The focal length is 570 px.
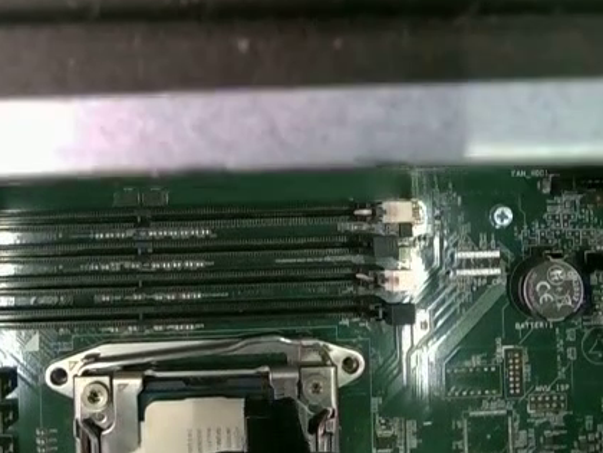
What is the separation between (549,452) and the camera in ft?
0.662

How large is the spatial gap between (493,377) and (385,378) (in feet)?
0.119

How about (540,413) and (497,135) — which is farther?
(540,413)

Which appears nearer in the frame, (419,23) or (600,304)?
(419,23)

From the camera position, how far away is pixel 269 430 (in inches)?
5.54

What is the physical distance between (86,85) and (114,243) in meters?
0.150

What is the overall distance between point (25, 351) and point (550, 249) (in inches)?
6.95

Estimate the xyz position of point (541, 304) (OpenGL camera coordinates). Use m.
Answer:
(0.077, -0.025, -0.193)

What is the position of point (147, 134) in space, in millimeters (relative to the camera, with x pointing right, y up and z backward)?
(-10, 6, -36)

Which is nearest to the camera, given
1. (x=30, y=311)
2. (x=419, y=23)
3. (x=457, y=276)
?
(x=419, y=23)

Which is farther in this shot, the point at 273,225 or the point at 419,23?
the point at 273,225

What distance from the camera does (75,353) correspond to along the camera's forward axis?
177 millimetres

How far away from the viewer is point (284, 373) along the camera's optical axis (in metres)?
0.182

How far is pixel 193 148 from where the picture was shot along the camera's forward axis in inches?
1.43

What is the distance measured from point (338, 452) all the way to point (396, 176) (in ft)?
0.300

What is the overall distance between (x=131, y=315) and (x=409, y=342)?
0.300 feet

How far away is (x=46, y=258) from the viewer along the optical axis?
174 mm

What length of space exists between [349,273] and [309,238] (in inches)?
0.68

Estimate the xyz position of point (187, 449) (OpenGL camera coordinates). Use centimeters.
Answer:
(-3.6, -6.9, -17.7)

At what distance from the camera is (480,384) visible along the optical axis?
0.649 ft

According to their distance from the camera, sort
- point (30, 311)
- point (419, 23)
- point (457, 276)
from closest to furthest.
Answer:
point (419, 23)
point (30, 311)
point (457, 276)

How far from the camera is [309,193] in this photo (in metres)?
0.186

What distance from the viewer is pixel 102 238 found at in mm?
177
